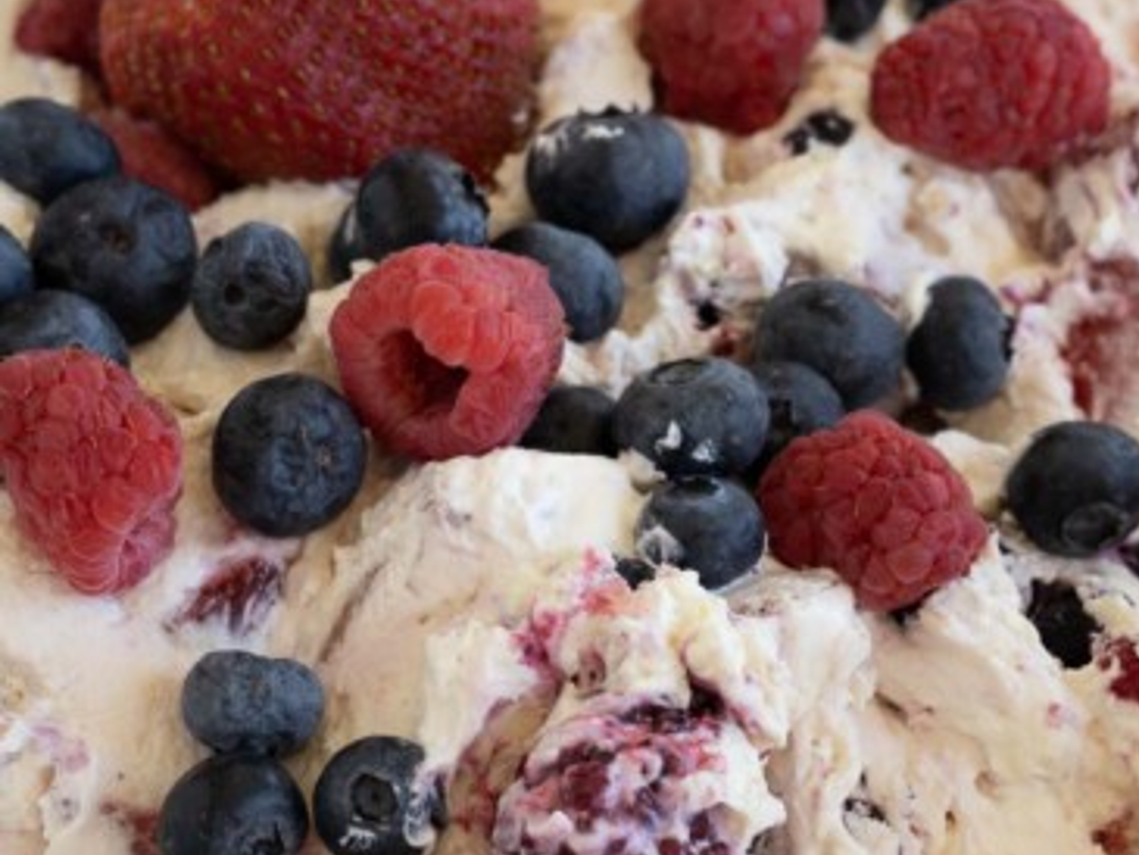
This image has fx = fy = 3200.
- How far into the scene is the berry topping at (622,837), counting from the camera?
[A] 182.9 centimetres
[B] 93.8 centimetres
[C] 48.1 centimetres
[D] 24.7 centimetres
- D
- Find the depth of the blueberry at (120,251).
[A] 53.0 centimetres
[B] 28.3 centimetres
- B
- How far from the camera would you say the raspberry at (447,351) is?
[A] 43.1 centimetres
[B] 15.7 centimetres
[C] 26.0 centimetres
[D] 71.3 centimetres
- C
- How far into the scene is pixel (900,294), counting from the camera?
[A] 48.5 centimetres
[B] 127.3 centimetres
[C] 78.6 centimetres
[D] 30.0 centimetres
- D
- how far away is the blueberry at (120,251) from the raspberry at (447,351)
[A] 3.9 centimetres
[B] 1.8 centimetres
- A
